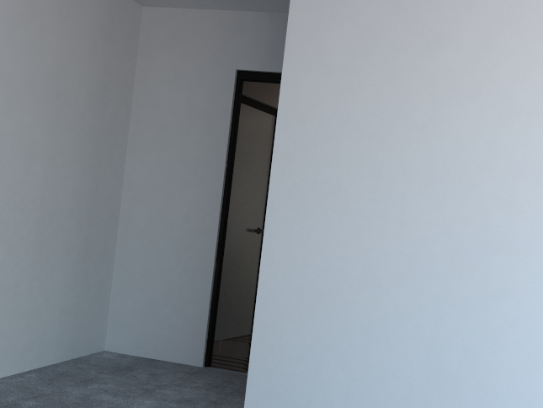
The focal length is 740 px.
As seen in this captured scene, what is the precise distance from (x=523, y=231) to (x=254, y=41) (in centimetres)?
277

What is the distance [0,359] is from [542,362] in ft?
9.87

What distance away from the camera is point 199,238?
5.25m

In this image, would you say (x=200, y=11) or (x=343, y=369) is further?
(x=200, y=11)

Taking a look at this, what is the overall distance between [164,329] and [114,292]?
472 millimetres

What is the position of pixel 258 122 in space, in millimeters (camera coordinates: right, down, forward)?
(-113, -717, 6612)

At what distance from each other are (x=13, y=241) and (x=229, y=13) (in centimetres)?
215

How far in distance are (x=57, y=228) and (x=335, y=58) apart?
2.24 m

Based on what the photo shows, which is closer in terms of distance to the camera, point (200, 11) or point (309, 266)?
point (309, 266)

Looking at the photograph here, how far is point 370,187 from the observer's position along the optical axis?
332 cm

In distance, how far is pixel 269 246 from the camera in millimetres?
3527

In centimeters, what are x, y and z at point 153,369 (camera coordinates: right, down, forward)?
(-78, 110, 496)

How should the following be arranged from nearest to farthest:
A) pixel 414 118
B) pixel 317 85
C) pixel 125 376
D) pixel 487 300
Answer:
1. pixel 487 300
2. pixel 414 118
3. pixel 317 85
4. pixel 125 376

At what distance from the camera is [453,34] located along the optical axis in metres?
3.20

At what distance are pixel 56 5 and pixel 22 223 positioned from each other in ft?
4.27

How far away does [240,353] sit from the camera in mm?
5854

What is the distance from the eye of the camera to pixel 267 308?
3510mm

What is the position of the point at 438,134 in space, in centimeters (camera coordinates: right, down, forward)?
(73, -30, 320)

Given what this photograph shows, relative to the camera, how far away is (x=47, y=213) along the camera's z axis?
463cm

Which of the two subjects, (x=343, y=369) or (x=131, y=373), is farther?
(x=131, y=373)

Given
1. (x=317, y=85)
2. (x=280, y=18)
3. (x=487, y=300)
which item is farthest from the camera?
(x=280, y=18)

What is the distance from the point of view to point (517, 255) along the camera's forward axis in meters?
3.01

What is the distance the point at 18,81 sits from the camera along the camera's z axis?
14.0 feet
